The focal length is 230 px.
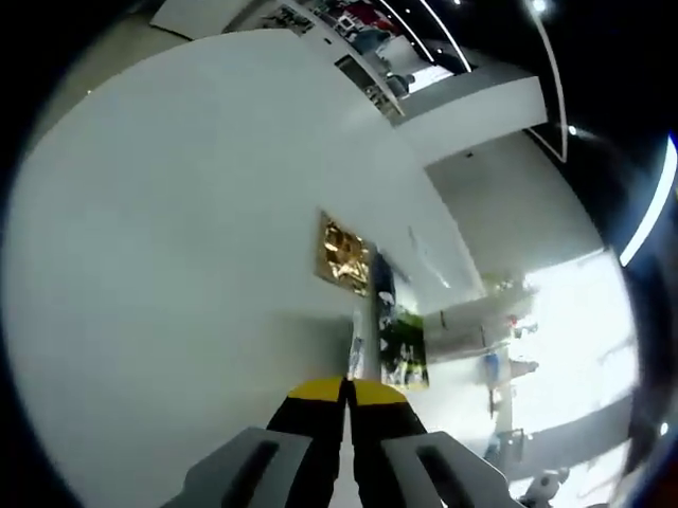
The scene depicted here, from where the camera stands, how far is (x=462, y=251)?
1.015 m

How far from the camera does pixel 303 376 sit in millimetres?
127

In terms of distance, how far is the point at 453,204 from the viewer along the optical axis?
2.642m

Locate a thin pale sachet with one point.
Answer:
[356,349]

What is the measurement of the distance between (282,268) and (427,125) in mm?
2561

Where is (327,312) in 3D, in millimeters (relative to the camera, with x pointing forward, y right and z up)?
(161, -16, -26)

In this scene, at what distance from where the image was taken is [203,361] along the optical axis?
8.4 centimetres

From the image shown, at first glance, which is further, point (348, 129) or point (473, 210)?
point (473, 210)

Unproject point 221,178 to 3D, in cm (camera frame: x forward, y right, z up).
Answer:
(11.7, -8.2, 6.3)

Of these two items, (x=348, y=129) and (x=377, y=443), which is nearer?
(x=377, y=443)

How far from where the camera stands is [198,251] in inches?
3.83

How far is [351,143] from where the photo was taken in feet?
0.993

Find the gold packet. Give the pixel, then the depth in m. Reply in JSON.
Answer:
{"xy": [344, 254], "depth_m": 0.195}

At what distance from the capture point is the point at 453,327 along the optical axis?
9.54 inches

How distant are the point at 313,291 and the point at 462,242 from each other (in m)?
1.201

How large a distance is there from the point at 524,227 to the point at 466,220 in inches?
30.64

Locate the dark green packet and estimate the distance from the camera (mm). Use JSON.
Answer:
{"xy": [400, 347], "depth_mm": 215}

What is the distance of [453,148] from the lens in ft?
6.954

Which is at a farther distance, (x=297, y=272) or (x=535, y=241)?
(x=535, y=241)
